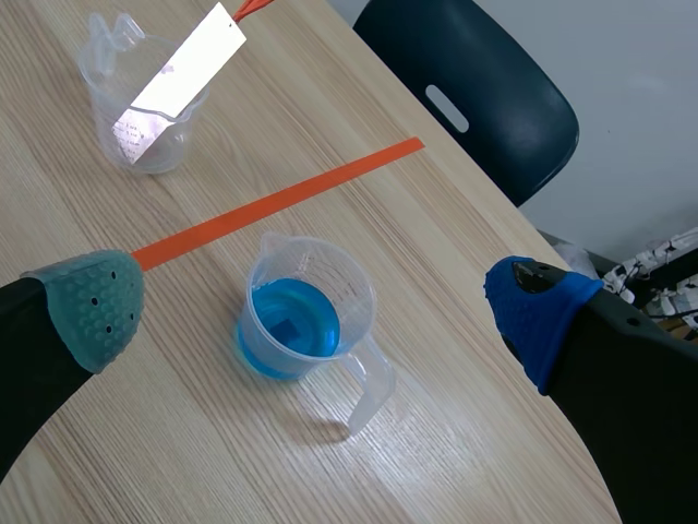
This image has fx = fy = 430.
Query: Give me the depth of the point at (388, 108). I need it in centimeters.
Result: 59.4
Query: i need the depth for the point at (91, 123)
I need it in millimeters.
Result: 390
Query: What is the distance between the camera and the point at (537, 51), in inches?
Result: 45.2
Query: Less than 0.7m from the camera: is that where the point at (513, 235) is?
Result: Yes
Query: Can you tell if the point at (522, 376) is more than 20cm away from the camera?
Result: Yes
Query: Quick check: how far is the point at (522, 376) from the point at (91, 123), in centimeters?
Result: 49.7
